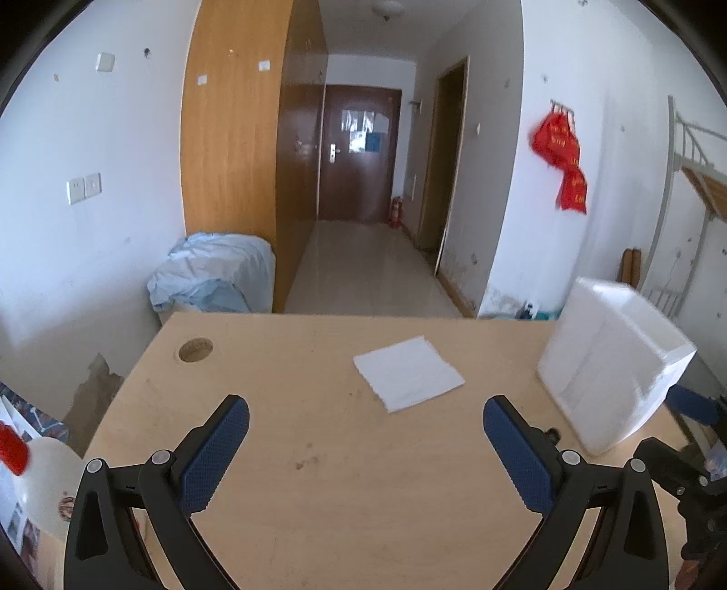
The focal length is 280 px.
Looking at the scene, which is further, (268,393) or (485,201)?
(485,201)

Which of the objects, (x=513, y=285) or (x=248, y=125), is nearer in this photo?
(x=248, y=125)

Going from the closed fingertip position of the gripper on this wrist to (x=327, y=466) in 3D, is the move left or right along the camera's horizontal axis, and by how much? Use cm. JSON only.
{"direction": "left", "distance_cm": 3.6}

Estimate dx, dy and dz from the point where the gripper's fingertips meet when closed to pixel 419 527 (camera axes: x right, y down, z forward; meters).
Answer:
(0.048, 0.149, 0.059)

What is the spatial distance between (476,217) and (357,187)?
7.807 ft

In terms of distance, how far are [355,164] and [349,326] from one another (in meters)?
3.655

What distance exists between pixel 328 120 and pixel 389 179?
3.967ft

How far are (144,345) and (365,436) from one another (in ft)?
4.249

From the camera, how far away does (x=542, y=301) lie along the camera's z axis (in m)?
1.712

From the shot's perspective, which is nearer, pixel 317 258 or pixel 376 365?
pixel 376 365

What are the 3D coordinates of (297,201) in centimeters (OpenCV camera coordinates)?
(-54.1, -91.7, 205.8)

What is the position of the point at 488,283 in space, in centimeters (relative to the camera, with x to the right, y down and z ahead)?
(76.2, -20.1, 160.3)

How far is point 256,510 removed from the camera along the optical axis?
7.46 inches

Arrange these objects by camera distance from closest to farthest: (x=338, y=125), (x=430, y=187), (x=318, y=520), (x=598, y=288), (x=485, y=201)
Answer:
1. (x=318, y=520)
2. (x=598, y=288)
3. (x=485, y=201)
4. (x=430, y=187)
5. (x=338, y=125)

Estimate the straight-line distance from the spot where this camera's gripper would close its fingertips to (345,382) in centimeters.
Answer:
21.6

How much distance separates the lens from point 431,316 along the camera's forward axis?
191.3 centimetres

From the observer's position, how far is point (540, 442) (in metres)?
0.071

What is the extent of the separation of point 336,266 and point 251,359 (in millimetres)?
2188

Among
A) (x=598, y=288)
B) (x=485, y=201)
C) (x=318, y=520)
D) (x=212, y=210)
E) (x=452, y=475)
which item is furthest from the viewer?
(x=485, y=201)

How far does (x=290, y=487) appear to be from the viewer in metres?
0.217

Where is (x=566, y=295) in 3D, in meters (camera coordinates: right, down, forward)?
(1.513, -0.156, 1.702)

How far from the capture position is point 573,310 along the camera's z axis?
290 millimetres

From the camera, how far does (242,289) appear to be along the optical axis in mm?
1141

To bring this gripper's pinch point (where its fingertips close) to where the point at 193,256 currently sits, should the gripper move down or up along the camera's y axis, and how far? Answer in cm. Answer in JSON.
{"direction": "up", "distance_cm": 34.4}

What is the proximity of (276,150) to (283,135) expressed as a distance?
0.601ft

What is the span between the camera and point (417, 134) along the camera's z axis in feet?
9.388

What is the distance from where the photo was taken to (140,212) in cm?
90.6
